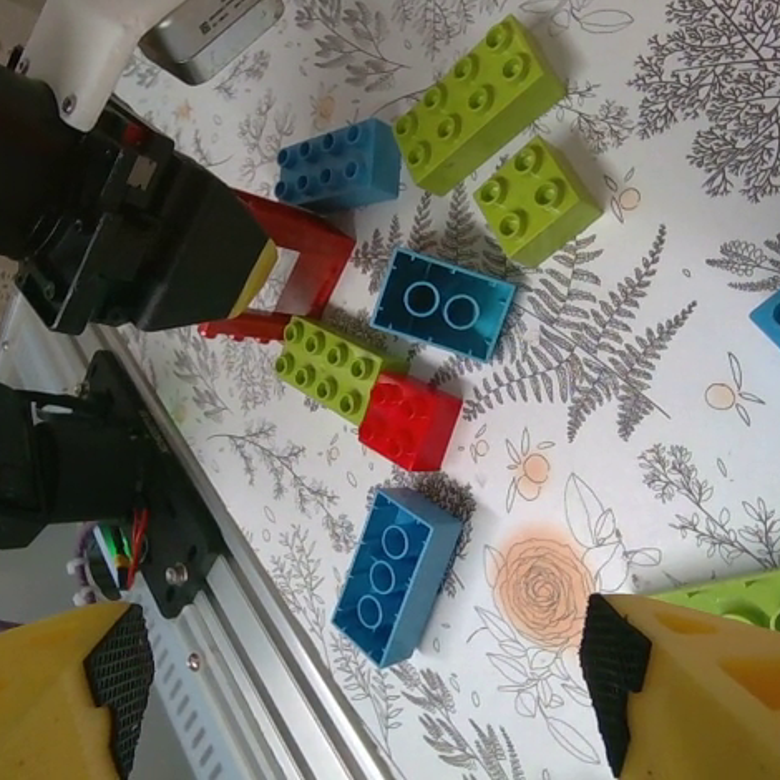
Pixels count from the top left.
### Someone told to hand over the right one of the long blue lego located at <344, 170> and the lime green lego located at <503, 83>, as seen in this photo, gives the long blue lego located at <344, 170>. Was that wrong?
Yes

### From the camera's view, which way would the lime green lego located at <503, 83> have to be slid to move it toward the gripper, right or left?
Left

